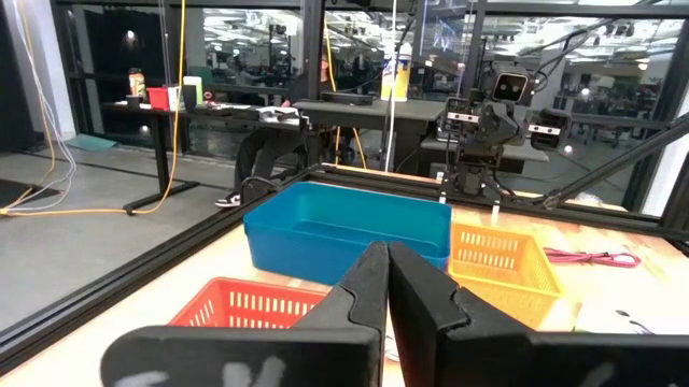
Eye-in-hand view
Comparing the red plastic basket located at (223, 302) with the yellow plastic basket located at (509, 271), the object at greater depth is the yellow plastic basket.
